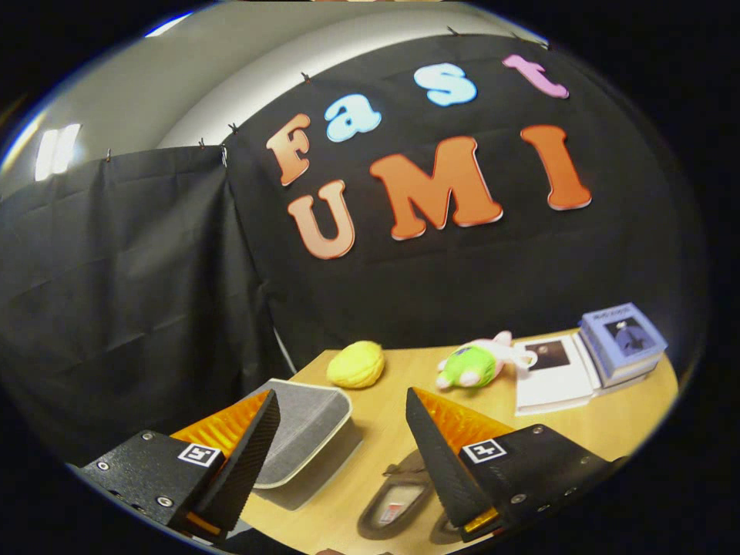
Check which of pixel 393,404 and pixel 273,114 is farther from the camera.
It would be pixel 273,114.
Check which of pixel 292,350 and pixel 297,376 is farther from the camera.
It would be pixel 292,350.
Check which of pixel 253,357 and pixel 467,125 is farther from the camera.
It would be pixel 253,357.
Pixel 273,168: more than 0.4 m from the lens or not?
Yes
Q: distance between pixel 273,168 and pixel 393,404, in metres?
approx 1.179 m
